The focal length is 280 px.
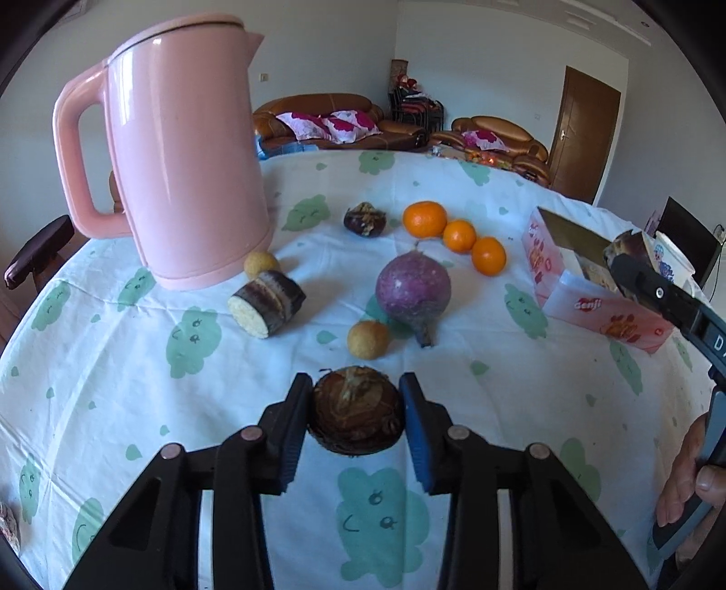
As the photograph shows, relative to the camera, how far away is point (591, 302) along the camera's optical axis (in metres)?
0.182

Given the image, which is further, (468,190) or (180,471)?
(468,190)

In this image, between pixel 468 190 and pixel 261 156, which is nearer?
pixel 468 190

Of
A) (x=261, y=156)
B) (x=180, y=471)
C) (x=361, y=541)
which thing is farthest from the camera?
(x=261, y=156)

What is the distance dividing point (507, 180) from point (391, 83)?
432.3 cm

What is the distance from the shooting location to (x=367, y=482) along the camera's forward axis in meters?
0.121

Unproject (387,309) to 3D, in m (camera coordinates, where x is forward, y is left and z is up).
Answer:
(0.178, -0.021, 0.001)

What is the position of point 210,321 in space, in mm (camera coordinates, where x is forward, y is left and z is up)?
(190, 109, -8)

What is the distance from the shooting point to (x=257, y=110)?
201.3 centimetres

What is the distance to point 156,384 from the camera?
14.8 centimetres

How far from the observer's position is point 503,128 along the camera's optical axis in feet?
8.805

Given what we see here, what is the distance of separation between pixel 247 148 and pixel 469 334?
233 mm

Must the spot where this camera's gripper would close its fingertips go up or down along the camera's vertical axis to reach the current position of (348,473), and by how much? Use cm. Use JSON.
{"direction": "down", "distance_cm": 4.8}

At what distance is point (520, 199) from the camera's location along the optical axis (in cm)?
30.4

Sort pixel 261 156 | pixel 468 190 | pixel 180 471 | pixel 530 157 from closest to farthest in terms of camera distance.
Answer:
pixel 180 471, pixel 468 190, pixel 261 156, pixel 530 157

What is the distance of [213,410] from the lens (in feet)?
0.464

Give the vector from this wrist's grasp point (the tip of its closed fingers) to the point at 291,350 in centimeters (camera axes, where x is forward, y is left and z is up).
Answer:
(4.6, 4.1, 0.9)

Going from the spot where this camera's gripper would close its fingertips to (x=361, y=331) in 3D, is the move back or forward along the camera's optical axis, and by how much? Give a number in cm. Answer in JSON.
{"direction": "forward", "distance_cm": 3.4}

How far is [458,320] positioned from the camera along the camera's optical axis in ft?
0.660

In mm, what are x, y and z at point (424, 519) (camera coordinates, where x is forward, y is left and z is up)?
(106, -34, -103)

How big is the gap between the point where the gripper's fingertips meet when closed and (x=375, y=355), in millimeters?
39

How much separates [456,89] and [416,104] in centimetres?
78.3

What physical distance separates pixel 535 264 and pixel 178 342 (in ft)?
1.099

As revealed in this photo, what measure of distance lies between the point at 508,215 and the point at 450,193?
0.084 meters

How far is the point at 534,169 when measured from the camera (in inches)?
92.92

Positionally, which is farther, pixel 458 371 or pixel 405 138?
pixel 405 138

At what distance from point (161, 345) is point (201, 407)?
67mm
